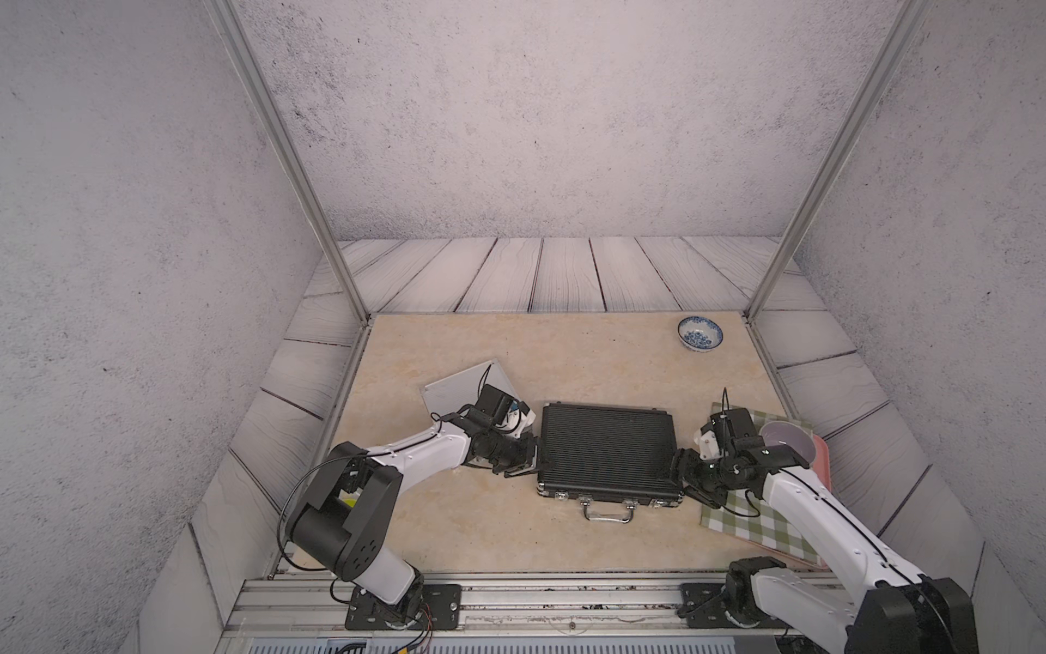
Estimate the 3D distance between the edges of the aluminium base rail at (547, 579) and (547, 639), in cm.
9.2
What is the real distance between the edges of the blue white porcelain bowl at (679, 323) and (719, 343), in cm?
11.9
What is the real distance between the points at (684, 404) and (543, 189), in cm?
62.9
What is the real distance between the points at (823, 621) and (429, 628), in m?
0.60
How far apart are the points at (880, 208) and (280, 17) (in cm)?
117.2
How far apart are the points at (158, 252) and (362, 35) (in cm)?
51.0
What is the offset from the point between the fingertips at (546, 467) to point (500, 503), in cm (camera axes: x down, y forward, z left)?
8.3, 2.2, 9.8
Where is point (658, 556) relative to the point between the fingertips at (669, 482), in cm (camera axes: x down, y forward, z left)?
13.5, -2.8, 3.1
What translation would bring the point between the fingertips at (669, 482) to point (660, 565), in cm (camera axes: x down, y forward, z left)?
14.5, -4.3, 3.3
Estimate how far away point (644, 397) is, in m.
1.05
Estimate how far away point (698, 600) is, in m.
0.74
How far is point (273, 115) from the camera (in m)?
0.82
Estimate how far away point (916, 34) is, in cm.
72.0
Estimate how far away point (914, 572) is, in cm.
42.5
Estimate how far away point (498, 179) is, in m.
0.96
